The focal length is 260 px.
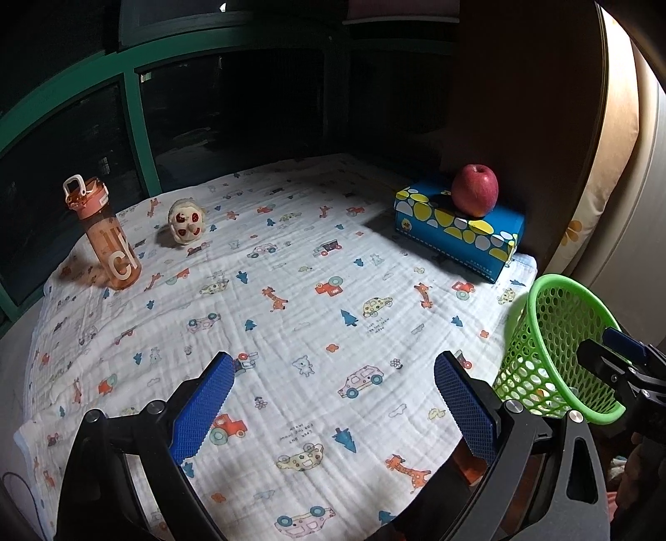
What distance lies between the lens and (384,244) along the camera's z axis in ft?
1.511

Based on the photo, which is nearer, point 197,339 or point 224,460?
point 224,460

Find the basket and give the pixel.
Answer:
(558, 280)

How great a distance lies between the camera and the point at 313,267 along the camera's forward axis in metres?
0.417

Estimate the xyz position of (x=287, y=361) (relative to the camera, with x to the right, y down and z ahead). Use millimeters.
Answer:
(-54, 94, 297)

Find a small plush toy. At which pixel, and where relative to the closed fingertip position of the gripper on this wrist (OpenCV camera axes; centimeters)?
(187, 223), offset (-27.9, -15.1, 30.0)

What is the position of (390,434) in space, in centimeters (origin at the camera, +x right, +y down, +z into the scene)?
(5.9, 15.5, 22.6)

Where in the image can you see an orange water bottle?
[104, 237]

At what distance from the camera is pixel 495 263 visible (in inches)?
14.00

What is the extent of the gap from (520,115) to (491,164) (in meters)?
0.128

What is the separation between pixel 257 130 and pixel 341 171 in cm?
28.8

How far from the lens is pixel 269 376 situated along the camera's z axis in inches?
11.06

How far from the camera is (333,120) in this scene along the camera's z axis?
30.28 inches

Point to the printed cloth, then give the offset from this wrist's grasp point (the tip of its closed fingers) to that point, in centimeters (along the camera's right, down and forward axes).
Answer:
(291, 316), offset (-5.5, 1.1, 21.5)

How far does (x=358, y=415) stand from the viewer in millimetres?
245

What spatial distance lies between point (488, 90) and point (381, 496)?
0.640 meters

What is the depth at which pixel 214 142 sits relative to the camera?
57.4 centimetres

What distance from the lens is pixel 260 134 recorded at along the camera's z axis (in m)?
0.653

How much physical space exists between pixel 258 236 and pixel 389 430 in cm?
40.5

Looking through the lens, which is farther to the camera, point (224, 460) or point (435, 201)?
point (435, 201)

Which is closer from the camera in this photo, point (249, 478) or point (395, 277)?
point (249, 478)
